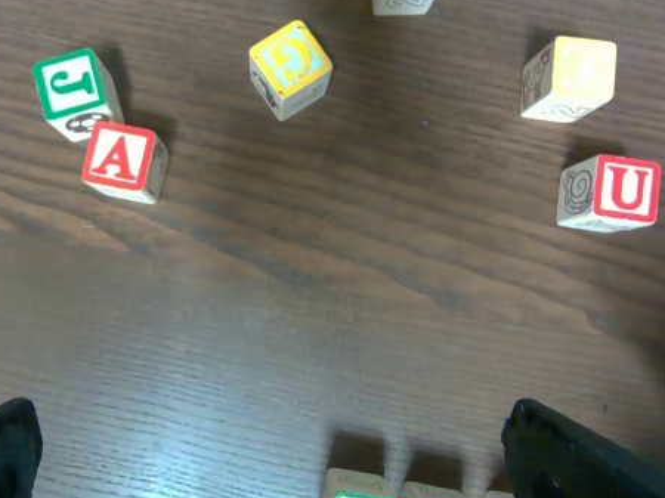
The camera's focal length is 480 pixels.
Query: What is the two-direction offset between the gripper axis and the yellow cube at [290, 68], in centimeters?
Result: right by 1.1 cm / up by 5.3 cm
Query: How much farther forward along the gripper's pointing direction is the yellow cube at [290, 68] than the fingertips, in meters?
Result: ~0.172 m
